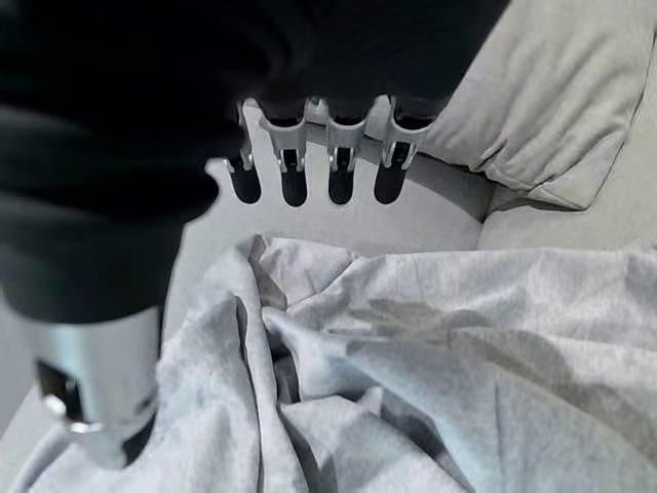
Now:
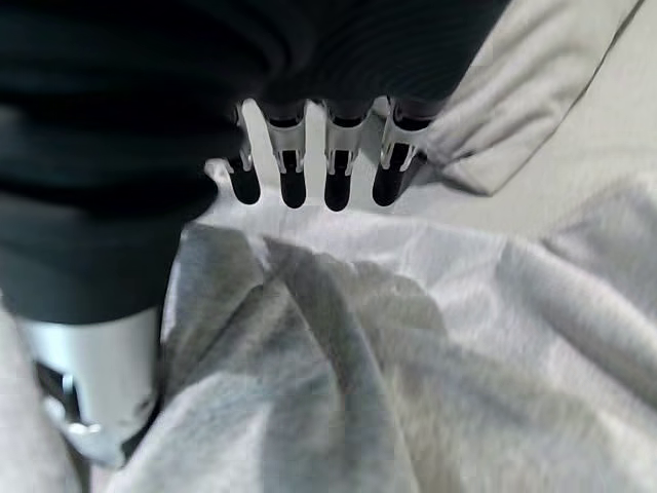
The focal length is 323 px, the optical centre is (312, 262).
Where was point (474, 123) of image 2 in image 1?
[549, 153]
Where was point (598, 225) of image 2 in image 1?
out of view
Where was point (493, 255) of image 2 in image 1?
[619, 270]
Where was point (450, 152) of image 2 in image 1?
[532, 179]
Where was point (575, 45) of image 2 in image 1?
[621, 67]
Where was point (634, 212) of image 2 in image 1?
out of view
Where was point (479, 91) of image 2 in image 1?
[546, 127]
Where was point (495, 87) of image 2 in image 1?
[560, 120]
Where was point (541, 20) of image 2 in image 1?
[585, 58]
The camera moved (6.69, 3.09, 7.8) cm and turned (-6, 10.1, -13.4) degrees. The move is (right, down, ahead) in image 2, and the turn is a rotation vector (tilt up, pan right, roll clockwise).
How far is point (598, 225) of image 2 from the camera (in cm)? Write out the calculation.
In image 1: out of view, so can't triangulate
Depth ≈ 19.4 cm
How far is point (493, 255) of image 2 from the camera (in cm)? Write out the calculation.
In image 1: (619, 270)
Lens distortion: small
With the camera's turn undone = (619, 270) rotated by (6, -10.1, 13.4) degrees = (519, 293)
Disparity in y = 293 − 255 = 38 px
Pixels from centre = 293 − 262 = 31 px
Depth = (focal length × move down − pixels from centre × move ahead) ÷ disparity = (323 × 3.09 − 31 × 7.8) ÷ 38 = (998.07 − 241.8) ÷ 38 = 756.27 ÷ 38 = 19.9 cm
